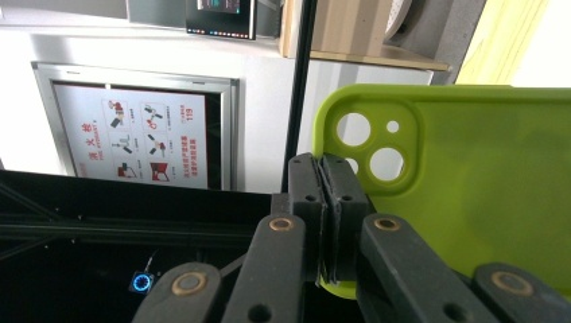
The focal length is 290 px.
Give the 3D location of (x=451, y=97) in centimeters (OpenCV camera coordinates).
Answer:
(5.0, -1.9, 8.8)

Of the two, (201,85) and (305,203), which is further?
(201,85)

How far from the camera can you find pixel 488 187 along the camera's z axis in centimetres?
9.6

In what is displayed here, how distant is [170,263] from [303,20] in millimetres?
1011

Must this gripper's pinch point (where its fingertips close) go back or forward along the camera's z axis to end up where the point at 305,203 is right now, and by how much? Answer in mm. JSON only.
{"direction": "back", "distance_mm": 36}

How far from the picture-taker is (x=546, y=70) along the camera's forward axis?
0.217m

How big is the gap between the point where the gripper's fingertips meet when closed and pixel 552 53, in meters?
0.227

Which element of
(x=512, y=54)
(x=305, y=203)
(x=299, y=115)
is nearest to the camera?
(x=305, y=203)

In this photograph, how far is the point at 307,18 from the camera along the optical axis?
2.811 feet

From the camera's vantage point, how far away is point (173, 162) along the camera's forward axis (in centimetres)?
134.8

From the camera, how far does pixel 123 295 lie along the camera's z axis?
1.129 metres

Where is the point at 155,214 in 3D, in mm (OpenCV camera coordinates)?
(-542, 221, 1203)

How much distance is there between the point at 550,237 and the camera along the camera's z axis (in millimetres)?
98

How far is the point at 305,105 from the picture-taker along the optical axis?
129.3cm

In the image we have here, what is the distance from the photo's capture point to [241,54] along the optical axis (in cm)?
116.9

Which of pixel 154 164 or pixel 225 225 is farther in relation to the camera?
pixel 154 164

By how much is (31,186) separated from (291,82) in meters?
1.084

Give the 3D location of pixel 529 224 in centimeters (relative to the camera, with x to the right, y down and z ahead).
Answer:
(8.2, 2.1, 9.7)

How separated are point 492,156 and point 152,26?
1897 millimetres

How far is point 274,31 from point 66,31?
1.093 meters

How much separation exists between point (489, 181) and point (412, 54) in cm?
162.3

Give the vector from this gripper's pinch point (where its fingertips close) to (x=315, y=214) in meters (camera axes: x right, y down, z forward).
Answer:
(-0.002, 0.007, -0.036)

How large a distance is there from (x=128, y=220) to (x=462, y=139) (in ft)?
4.382

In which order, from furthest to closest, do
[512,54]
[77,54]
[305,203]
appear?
[77,54] > [512,54] > [305,203]

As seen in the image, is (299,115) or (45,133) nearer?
(299,115)

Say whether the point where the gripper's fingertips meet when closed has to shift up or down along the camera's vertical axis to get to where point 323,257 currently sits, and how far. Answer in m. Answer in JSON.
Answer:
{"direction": "down", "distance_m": 0.020}

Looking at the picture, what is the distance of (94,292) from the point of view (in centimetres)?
113.9
